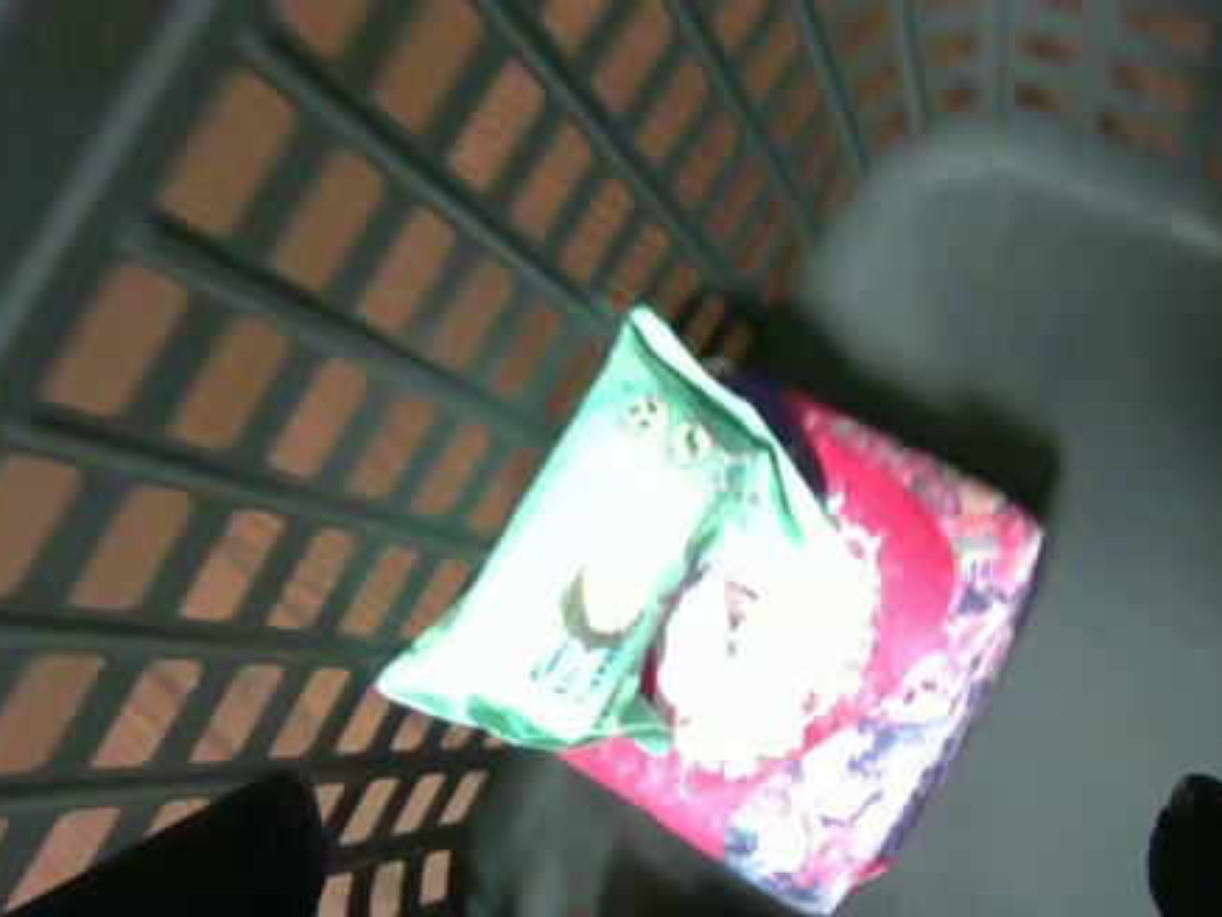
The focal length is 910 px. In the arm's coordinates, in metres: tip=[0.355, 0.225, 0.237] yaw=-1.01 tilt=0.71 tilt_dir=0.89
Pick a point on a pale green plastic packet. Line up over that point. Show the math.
Pale green plastic packet: at (664, 473)
Spot straight below the gripper: (884, 750)
Offset right in the picture ~ -0.052 m
Offset up in the picture ~ 0.072 m
Picture right, in the arm's axes = (cos(yaw), sin(yaw)) = (cos(-1.01), sin(-1.01)) = (0.532, -0.847)
Picture up, in the arm's axes = (-sin(yaw), cos(yaw)) = (0.847, 0.532)
Move = offset right * picture right + offset up * picture up = -0.052 * (0.532, -0.847) + 0.072 * (0.847, 0.532) = (0.033, 0.082) m
Goal = tip + move = (0.355, 0.225) + (0.033, 0.082) = (0.388, 0.307) m
Length of the move = sqrt(0.033**2 + 0.082**2) = 0.088 m
Lined up before the move (within 0.02 m)? 0.088 >= 0.02, so no
